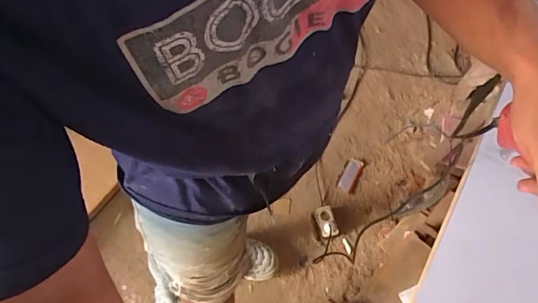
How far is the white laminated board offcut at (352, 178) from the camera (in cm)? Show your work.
Edge pixels: (358, 159), (342, 191)
Real size ≈ 13.4 cm
Size in pixels = √((358 - 342)² + (191 - 159)²) = 36 px
Focal length ≈ 410 px
Distance = focal length · real size / size in pixels = 410 · 13.4 / 36 = 152.6 cm
